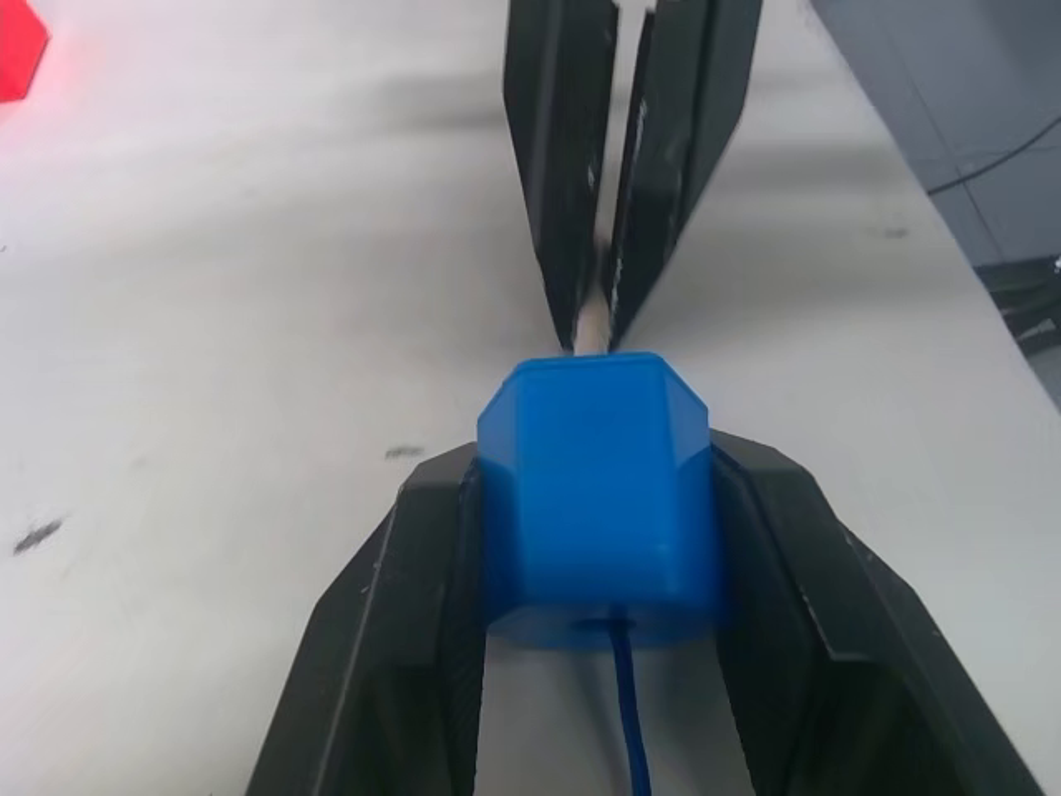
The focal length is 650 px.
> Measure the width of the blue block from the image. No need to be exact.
Approximately 28 millimetres
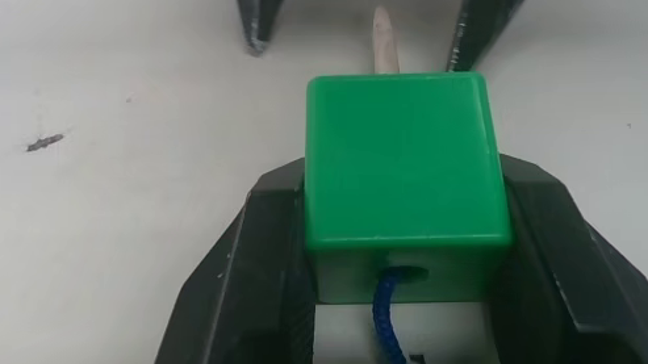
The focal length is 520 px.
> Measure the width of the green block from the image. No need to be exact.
Approximately 29 millimetres
